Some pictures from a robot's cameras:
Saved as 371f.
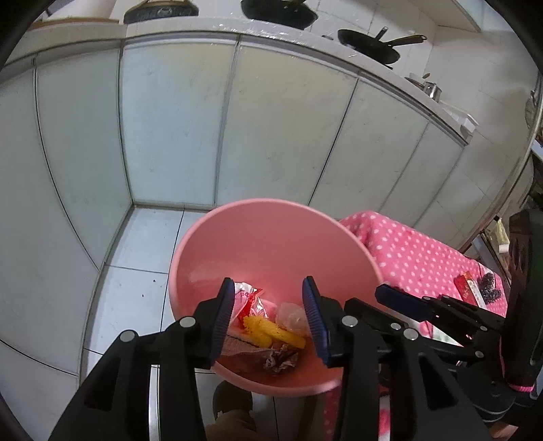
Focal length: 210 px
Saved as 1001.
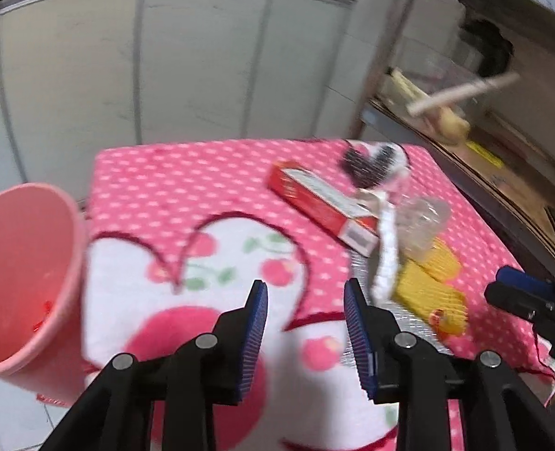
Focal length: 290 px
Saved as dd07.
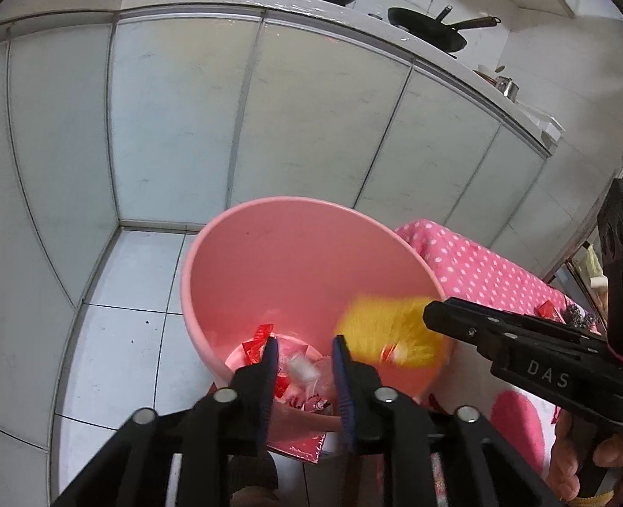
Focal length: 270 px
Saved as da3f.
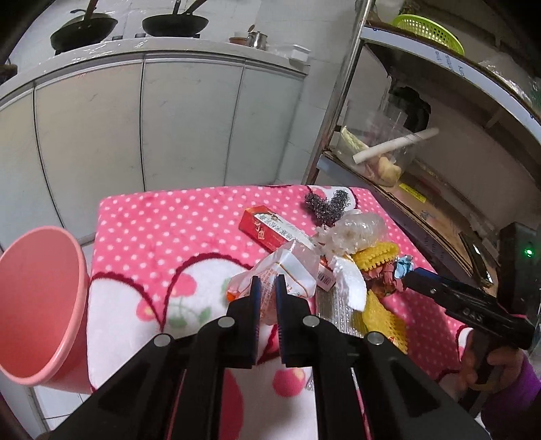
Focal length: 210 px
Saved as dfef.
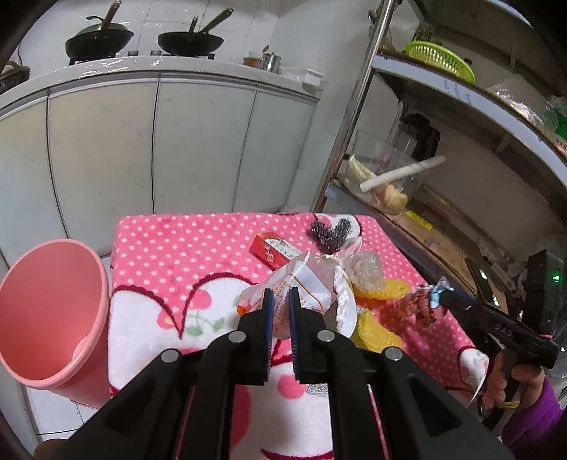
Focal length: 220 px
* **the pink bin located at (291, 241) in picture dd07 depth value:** 0.297 metres
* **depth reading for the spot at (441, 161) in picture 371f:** 0.746 metres
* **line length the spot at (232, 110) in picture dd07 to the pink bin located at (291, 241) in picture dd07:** 0.496 metres
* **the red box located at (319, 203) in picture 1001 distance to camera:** 0.279 metres
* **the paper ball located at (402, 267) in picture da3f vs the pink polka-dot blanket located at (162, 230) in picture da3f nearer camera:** the paper ball
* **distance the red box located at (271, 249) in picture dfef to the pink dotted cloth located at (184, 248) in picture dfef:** 0.120 metres
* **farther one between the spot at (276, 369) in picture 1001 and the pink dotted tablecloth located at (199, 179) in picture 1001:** the pink dotted tablecloth located at (199, 179) in picture 1001
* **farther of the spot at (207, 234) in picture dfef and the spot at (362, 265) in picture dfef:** the spot at (207, 234) in picture dfef
